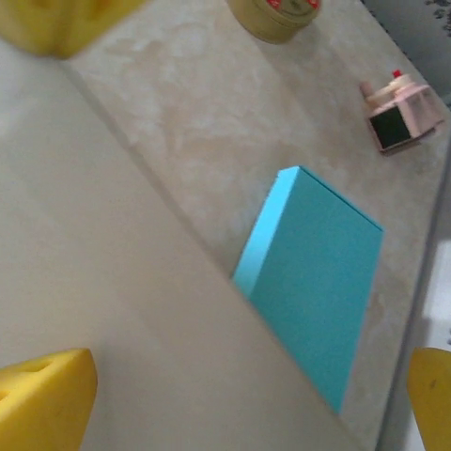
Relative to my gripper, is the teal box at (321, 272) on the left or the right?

I'd say right.

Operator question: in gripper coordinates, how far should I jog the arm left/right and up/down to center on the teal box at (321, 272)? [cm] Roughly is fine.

It's 7 cm to the right and 11 cm down.

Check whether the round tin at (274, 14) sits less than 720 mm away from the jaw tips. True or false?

true

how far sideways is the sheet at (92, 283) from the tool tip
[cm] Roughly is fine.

Around 4 cm to the left.

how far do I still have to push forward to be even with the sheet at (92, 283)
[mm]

About 17 mm along the axis.

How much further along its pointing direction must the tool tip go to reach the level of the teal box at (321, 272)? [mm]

Roughly 221 mm.

